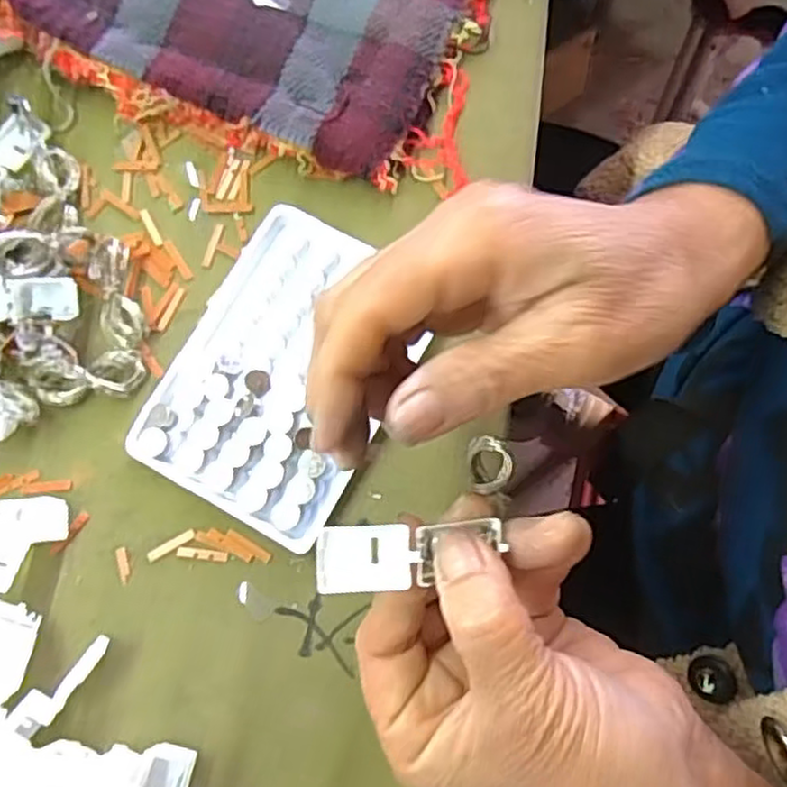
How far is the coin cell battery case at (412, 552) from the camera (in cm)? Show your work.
Endpoints: (315, 560), (508, 550)
True size ≈ 5.8 cm
Size in pixels = √((508 - 315)² + (560 - 550)²) = 193 px
Focal length ≈ 710 px
Distance from the camera = focal length · true size / size in pixels = 710 · 5.8 / 193 = 21.3 cm
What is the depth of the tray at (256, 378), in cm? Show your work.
Endpoints: (364, 241), (210, 504)
True size ≈ 13.3 cm
Size in pixels = √((364 - 210)² + (504 - 241)²) = 305 px
Distance from the camera = focal length · true size / size in pixels = 710 · 13.3 / 305 = 31.0 cm
